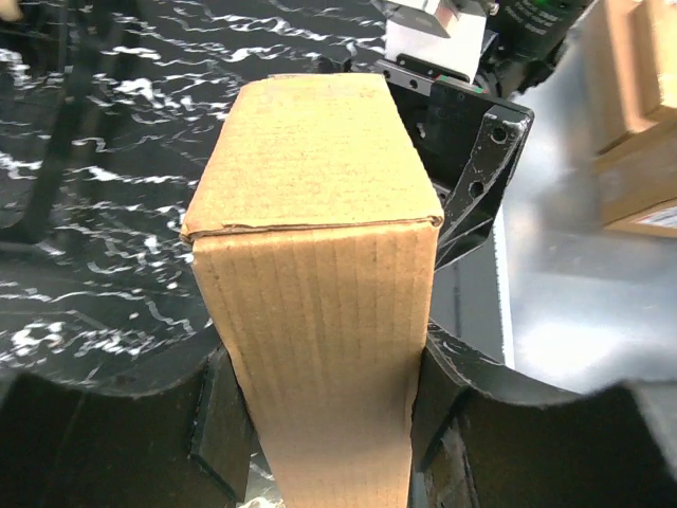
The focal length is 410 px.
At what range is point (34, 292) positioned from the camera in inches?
16.48

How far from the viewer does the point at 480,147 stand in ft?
0.743

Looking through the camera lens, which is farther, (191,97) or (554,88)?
(554,88)

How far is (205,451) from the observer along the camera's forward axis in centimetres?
8.0

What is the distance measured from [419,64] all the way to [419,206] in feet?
0.664

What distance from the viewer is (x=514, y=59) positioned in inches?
10.83

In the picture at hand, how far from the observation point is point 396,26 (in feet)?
0.802

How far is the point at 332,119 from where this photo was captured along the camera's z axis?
0.368ft

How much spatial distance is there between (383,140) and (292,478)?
0.374ft

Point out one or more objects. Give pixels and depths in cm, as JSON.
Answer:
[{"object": "express box", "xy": [317, 285], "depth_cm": 8.4}]

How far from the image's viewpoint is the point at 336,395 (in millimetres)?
108

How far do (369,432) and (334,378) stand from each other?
0.030m

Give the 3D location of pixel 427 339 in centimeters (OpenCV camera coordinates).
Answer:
(2.2, 2.0, 10.3)

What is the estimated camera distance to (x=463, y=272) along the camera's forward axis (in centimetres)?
52.1

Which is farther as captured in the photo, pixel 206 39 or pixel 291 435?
pixel 206 39

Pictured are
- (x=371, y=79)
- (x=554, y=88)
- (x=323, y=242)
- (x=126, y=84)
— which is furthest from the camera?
(x=554, y=88)

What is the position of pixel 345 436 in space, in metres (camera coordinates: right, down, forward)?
(0.002, 0.053, 0.123)

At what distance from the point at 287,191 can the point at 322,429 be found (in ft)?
0.235
